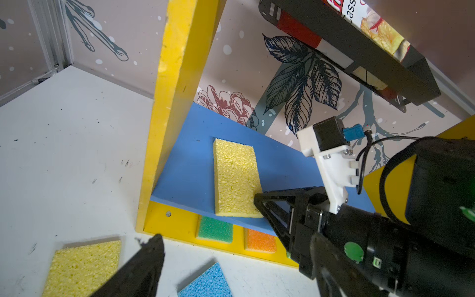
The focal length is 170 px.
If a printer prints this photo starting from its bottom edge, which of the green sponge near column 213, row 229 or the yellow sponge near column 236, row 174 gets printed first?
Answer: the green sponge
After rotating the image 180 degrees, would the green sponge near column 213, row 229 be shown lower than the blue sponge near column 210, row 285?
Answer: yes
